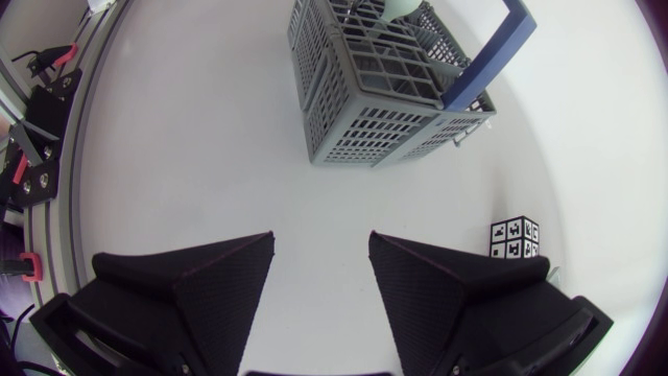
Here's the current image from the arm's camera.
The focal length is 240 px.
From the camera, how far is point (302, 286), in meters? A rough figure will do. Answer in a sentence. Point (302, 286) has a depth from the camera of 0.19 m.
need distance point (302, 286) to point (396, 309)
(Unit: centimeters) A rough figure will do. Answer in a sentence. The 3D distance between point (302, 286) and point (396, 309) comes to 13 cm.
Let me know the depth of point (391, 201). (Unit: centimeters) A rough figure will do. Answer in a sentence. From the lens, point (391, 201) is about 24 cm away.
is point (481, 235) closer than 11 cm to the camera No.
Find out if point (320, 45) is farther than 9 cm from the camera Yes.
